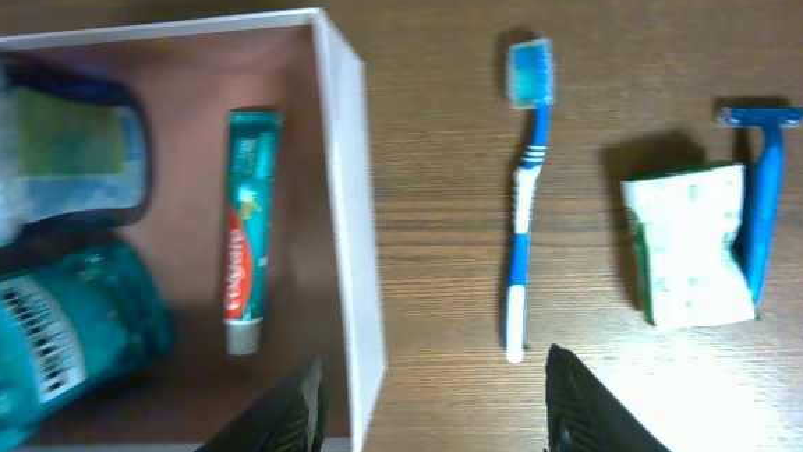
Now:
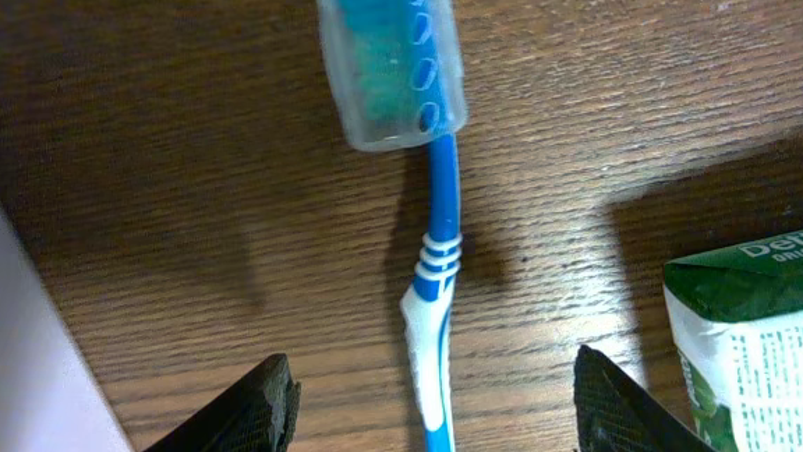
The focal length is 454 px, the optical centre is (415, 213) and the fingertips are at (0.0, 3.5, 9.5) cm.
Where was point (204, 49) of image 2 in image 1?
[457, 70]
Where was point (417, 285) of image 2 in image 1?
[522, 163]
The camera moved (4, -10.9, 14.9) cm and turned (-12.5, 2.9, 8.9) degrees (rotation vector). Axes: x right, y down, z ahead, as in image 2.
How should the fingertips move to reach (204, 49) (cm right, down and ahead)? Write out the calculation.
In image 1: (457, 70)
Lens distortion: small
Without the rotation = (457, 70) rotated by (12.5, -2.9, -8.9) degrees = (404, -52)
Shift in x = 404 − 204 = 200 px
Pixels from centre = 404 − 415 = -11 px
Depth = (focal length × move right − pixels from centre × move ahead) ÷ shift = (454 × 4 − (-11) × 14.9) ÷ 200 = (1816 − (-163.9)) ÷ 200 = 1979.9 ÷ 200 = 9.9 cm
Right of the camera = (x − centre x) × depth ÷ focal length = (204 − 415) × 9.9 ÷ 454 = -4.6 cm
Down from the camera = (y − centre y) × depth ÷ focal length = (49 − 213) × 9.9 ÷ 454 = -3.6 cm
From the fingertips = (right, down, depth) − fingertips = (-4.6, -3.6, 9.9) − (0.0, 3.5, 9.5) = (-4.6, -7.1, 0.4) cm
Between the fingers? no
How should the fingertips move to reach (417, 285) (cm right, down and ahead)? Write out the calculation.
In image 1: (522, 163)
Lens distortion: small
Without the rotation = (522, 163) rotated by (12.5, -2.9, -8.9) degrees = (486, 45)
Shift in y = 45 − 285 = -240 px
Pixels from centre = 45 − 213 = -168 px
Depth = (focal length × move down − pixels from centre × move ahead) ÷ shift = (454 × (-10.9) − (-168) × 14.9) ÷ (-240) = (-4948.6 − (-2503.2)) ÷ (-240) = -2445.4 ÷ (-240) = 10.2 cm
Right of the camera = (x − centre x) × depth ÷ focal length = (417 − 415) × 10.2 ÷ 454 = 0.0 cm
Down from the camera = (y − centre y) × depth ÷ focal length = (285 − 213) × 10.2 ÷ 454 = 1.6 cm
From the fingertips = (right, down, depth) − fingertips = (0.0, 1.6, 10.2) − (0.0, 3.5, 9.5) = (0.0, -1.9, 0.7) cm
Between the fingers? maybe
